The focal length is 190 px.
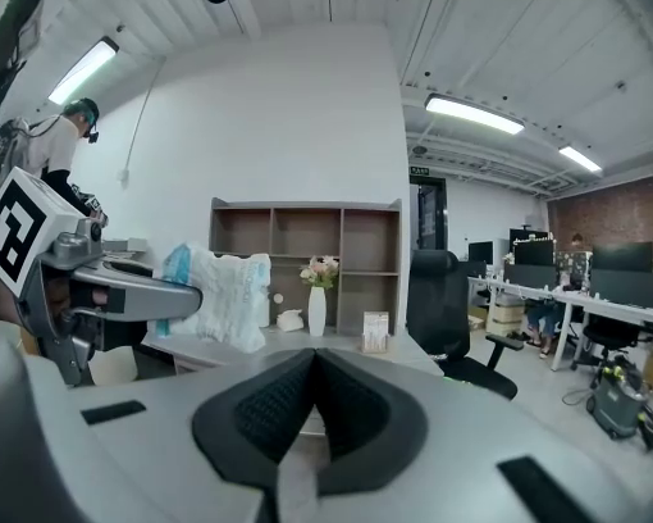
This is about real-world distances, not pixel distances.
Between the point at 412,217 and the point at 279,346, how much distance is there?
4.18 metres

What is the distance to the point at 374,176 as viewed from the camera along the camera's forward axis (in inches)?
36.26

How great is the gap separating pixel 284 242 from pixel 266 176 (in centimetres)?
36.9

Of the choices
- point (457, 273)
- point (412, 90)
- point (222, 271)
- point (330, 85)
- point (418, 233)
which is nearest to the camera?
point (222, 271)

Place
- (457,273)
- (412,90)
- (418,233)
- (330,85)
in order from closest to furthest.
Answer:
(330,85) → (457,273) → (412,90) → (418,233)

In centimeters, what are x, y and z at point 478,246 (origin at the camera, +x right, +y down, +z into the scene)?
(258.3, -23.4, 282.8)

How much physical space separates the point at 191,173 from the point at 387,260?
3.980 ft

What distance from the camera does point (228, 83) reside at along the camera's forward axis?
90.6cm

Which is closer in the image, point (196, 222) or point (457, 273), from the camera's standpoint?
point (196, 222)

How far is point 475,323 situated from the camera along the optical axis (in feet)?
8.48

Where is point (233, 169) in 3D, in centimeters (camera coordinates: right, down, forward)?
(-50.6, -50.4, 92.6)

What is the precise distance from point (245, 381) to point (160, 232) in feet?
4.40

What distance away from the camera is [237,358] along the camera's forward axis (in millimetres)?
560

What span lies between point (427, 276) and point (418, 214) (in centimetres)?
335.2

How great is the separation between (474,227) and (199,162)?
4654 millimetres

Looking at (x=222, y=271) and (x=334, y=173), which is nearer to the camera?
(x=222, y=271)

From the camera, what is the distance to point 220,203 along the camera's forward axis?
0.87 metres

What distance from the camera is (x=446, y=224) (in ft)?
11.72

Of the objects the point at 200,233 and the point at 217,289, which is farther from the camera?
the point at 200,233

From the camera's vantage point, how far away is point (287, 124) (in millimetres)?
912

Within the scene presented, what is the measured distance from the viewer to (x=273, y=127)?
0.91 meters

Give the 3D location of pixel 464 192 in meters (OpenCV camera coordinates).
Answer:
(2.961, -1.440, 3.532)

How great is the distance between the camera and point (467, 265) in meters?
2.98
